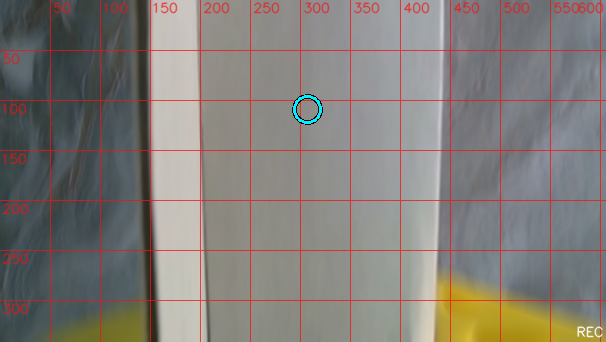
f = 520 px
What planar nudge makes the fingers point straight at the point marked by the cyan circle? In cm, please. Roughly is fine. 0 left, 5 up
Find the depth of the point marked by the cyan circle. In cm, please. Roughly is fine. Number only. 6
